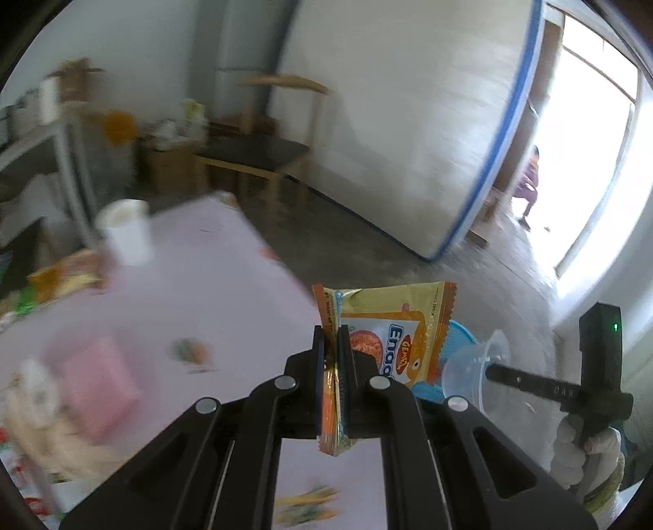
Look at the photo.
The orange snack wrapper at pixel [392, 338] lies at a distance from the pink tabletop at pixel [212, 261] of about 28.7 cm.
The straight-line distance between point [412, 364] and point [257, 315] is 19.7 cm.
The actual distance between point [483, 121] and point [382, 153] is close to 51.3 cm.
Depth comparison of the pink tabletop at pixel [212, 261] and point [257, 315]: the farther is the pink tabletop at pixel [212, 261].
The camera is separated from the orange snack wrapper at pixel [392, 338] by 14.6 cm.
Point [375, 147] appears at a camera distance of 110.2 cm.
